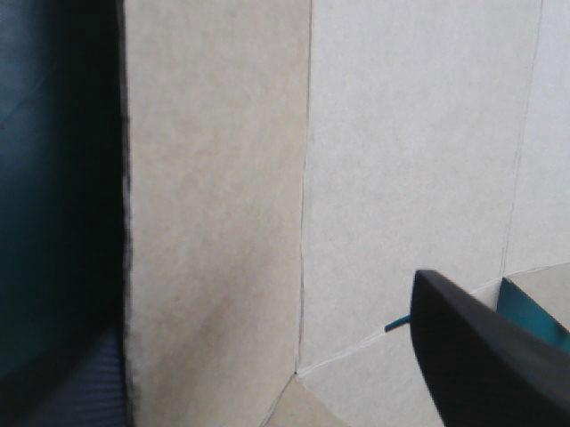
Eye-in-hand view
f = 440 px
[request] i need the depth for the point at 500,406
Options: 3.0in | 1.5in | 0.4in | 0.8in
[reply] 3.0in
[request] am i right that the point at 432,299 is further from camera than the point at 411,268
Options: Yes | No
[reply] No
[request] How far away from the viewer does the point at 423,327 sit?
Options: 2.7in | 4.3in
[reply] 4.3in
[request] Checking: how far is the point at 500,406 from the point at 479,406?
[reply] 0.4in
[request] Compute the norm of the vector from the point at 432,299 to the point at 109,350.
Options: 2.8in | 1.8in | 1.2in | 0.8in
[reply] 2.8in
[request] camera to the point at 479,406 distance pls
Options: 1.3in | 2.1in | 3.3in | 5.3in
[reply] 3.3in
